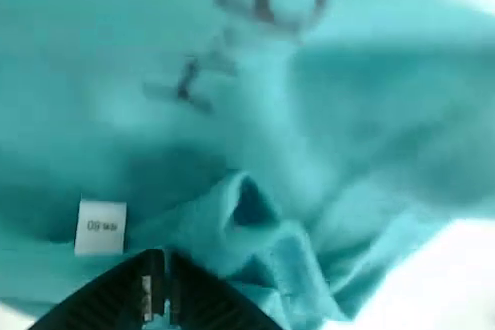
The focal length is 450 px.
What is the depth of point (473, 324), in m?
0.168
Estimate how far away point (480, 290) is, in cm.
15.9
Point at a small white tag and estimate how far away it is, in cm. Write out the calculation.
Location: (101, 228)
Edges: (98, 254), (103, 201)
Span in the image = √((103 - 98)² + (254 - 201)²) = 53 px
True span ≈ 1.7 cm
Depth = focal length · true span / span in the image = 450 · 1.7 / 53 = 14.4 cm
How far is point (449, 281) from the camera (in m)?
0.158
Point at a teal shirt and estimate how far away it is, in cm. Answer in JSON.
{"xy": [58, 111], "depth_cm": 13.1}
